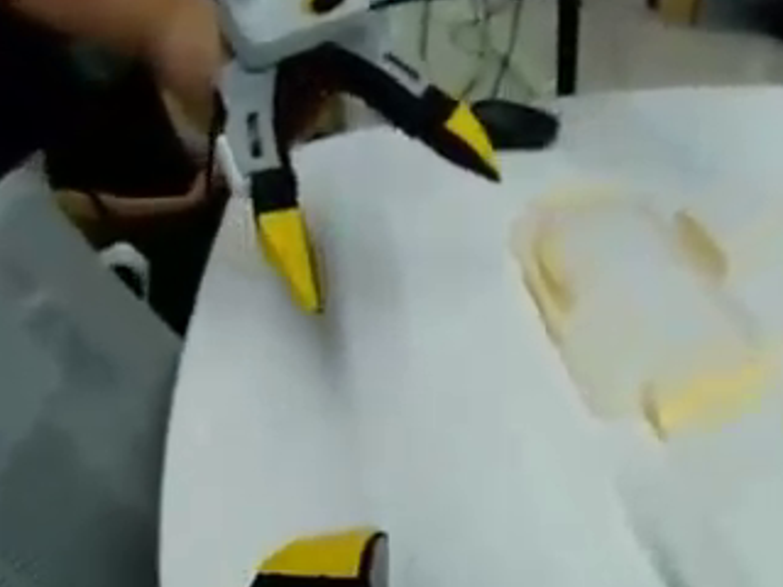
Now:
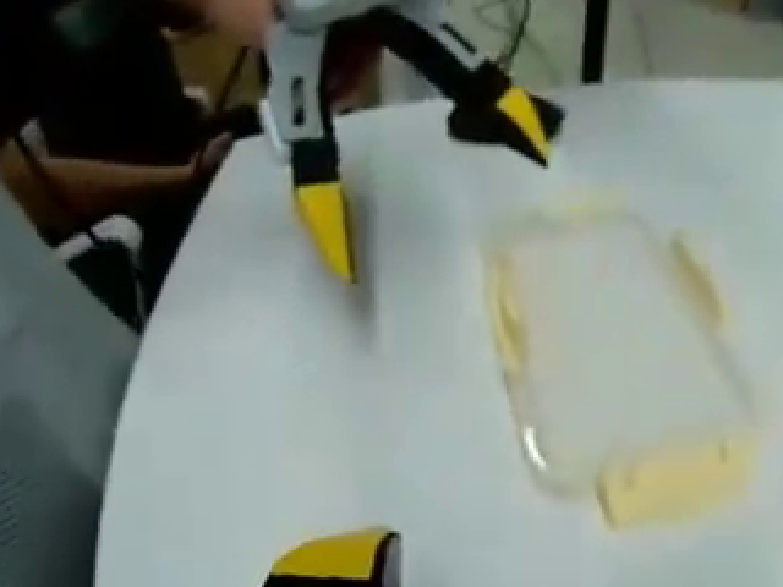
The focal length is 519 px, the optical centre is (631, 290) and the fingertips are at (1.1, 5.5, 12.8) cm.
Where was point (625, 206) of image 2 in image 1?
[629, 190]
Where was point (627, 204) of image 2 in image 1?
[630, 188]
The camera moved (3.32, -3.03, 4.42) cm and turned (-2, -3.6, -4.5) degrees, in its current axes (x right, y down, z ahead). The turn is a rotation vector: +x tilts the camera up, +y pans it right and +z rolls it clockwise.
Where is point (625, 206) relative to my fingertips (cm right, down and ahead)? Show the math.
Same point in image 1: (629, 190)
Lens distortion: small
With the camera's turn undone = (629, 190) rotated by (2, 3.6, 4.5) degrees = (670, 172)
Parallax in x = 670 - 625 = 45 px
Pixels from centre = 670 - 631 = 39 px
Depth = (focal length * move right - pixels from centre * move ahead) / parallax = (519 * 3.32 - 39 * 4.42) / 45 = (1723.08 - 172.38) / 45 = 1550.7 / 45 = 34.5 cm
Right of the camera = (x - centre x) * depth / focal length = (625 - 631) * 34.5 / 519 = -0.4 cm
Down from the camera = (y - centre y) * depth / focal length = (206 - 290) * 34.5 / 519 = -5.6 cm
From the fingertips = (right, down, depth) - fingertips = (-0.4, -5.6, 34.5) - (1.1, 5.5, 12.8) = (-1.5, -11.1, 21.7) cm
Between the fingers? no
